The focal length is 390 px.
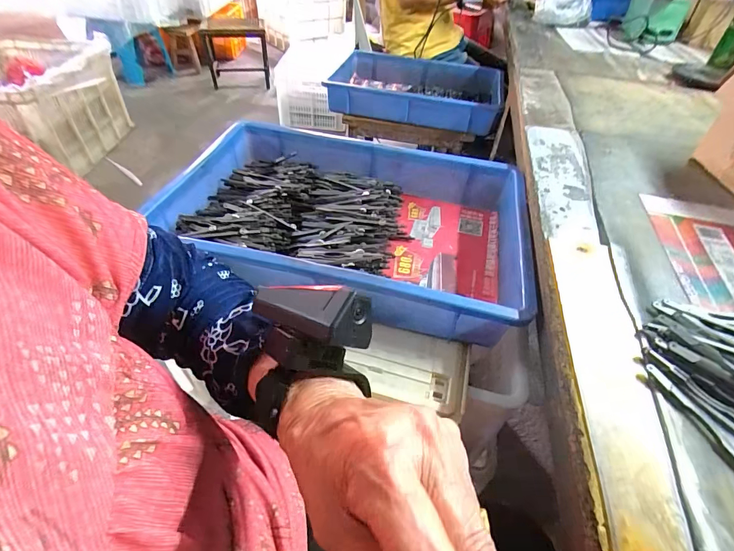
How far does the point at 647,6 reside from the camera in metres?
0.950

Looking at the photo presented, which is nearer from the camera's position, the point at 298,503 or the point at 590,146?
the point at 298,503

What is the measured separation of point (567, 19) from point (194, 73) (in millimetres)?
2164

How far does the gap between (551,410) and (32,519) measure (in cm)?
31.5

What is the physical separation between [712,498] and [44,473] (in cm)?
33.6

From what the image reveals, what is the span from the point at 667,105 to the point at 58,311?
2.915 ft

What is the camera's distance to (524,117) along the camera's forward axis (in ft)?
1.998

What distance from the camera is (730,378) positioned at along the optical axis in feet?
0.879

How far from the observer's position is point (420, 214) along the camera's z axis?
58.2cm

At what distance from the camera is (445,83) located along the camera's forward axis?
1.033 m

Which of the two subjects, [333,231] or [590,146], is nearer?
[333,231]

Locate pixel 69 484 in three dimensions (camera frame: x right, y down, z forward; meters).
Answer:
(-0.118, 0.082, 0.152)

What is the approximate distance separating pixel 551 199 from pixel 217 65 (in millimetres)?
2379

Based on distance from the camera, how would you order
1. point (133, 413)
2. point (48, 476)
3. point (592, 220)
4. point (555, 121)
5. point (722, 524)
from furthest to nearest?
point (555, 121) → point (592, 220) → point (722, 524) → point (133, 413) → point (48, 476)

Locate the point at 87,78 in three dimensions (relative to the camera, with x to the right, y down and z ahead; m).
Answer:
(-1.052, -0.739, 1.448)

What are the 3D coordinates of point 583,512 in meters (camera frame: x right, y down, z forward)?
(0.129, 0.141, 0.230)

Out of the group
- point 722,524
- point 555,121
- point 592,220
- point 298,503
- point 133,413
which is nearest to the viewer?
point 133,413

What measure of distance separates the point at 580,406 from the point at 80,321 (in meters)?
0.298

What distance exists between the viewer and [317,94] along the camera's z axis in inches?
68.82

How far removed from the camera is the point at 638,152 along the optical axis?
1.765ft

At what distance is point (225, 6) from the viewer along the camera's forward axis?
2187 millimetres

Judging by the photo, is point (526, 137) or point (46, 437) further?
point (526, 137)

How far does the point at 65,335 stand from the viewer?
0.170 m
